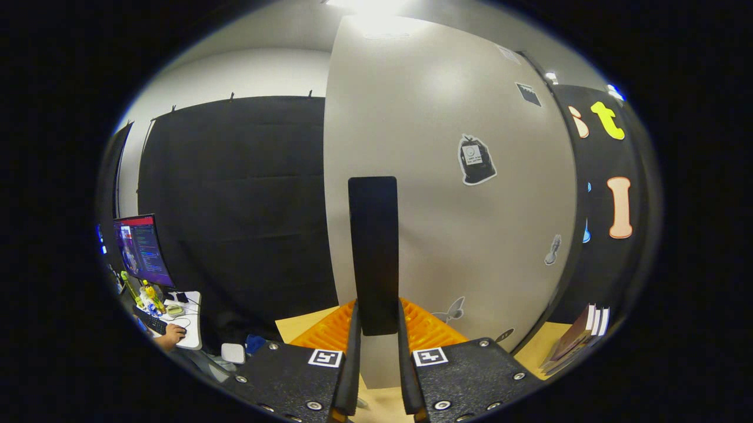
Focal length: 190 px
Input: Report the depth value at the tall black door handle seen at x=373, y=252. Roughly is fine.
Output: roughly 117 mm
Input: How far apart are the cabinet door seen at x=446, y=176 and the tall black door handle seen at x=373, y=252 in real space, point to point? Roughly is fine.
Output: roughly 99 mm
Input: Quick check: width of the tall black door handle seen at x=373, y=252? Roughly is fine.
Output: roughly 29 mm
